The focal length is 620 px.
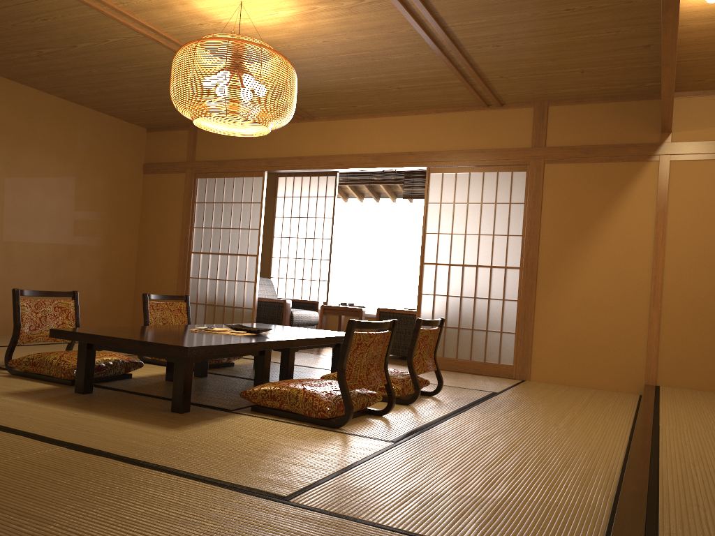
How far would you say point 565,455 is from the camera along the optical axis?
112 inches

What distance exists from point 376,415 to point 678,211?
10.7 ft

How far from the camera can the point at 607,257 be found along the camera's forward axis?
5.25m

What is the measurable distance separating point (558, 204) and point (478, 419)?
2636 mm

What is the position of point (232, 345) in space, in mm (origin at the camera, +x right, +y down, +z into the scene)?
(-670, 350, 3311)

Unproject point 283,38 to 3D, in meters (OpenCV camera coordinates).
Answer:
(-0.55, -1.78, 4.56)

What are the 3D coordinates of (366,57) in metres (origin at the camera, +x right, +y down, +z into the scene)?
(0.07, -1.73, 4.81)

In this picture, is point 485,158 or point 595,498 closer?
point 595,498

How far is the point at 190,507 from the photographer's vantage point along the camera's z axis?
6.14 ft

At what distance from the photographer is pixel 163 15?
4.29m

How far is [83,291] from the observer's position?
6.95 metres

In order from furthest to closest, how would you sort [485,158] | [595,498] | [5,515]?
[485,158] > [595,498] > [5,515]

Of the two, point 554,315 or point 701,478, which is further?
point 554,315

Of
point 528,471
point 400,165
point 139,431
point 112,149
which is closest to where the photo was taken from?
point 528,471

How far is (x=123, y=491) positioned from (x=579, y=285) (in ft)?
14.3

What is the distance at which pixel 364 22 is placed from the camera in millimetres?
4186

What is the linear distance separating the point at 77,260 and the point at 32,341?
3.01m

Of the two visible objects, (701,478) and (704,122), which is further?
(704,122)

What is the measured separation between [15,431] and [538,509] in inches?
82.7

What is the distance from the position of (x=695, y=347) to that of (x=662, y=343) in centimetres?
24

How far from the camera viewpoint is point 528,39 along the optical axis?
4.26 m

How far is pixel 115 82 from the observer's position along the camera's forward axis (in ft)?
19.3

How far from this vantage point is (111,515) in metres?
1.76
